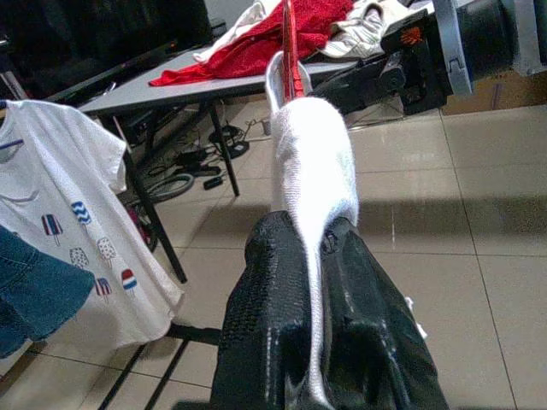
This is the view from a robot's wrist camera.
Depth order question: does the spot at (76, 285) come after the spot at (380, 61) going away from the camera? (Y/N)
Y

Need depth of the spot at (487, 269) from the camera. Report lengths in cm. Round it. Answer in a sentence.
From the lens, the spot at (487, 269) is about 106cm away.

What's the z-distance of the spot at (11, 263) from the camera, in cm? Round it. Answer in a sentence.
In this image, the depth of the spot at (11, 263) is roughly 56cm.

